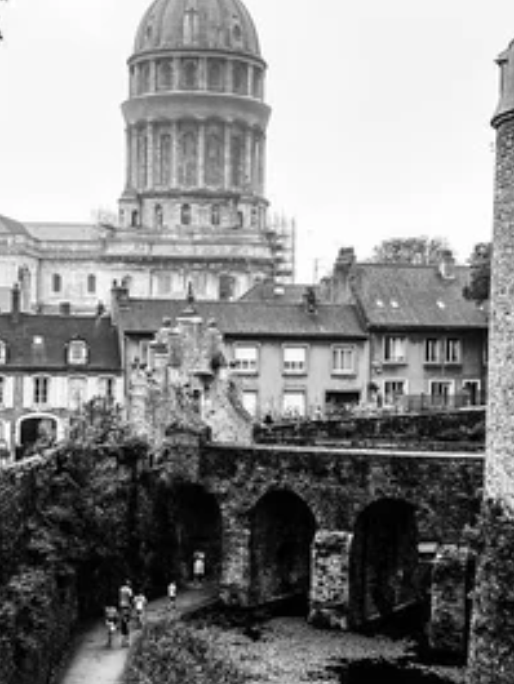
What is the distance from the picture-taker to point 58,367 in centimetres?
4649

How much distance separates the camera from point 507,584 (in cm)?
1852

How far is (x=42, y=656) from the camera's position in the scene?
18802 mm

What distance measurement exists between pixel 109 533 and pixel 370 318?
2429 cm

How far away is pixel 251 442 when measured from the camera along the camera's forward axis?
1282 inches

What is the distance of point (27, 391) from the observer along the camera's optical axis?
46.4m

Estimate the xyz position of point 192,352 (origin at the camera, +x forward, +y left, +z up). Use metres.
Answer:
(32.88, 1.90, -0.31)

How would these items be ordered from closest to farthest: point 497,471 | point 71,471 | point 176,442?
1. point 497,471
2. point 71,471
3. point 176,442

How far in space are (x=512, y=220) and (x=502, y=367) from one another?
8.17 feet

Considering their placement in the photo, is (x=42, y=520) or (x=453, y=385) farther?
(x=453, y=385)

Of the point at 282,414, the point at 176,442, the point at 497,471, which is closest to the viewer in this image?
the point at 497,471

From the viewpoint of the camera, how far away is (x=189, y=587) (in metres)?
30.7

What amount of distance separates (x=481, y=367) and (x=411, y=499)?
23150 millimetres

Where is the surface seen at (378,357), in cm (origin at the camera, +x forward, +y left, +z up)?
(4669, -504, -65)

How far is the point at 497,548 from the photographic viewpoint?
62.3 feet

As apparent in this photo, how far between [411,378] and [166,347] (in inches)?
658

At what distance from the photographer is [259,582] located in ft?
95.5

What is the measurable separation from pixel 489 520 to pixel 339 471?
8.08m

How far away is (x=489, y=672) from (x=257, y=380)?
1083 inches

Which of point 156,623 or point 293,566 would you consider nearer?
point 156,623

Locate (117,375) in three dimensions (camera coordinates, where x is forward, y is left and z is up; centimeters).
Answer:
(4654, 580, -140)

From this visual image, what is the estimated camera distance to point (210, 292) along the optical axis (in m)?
77.1
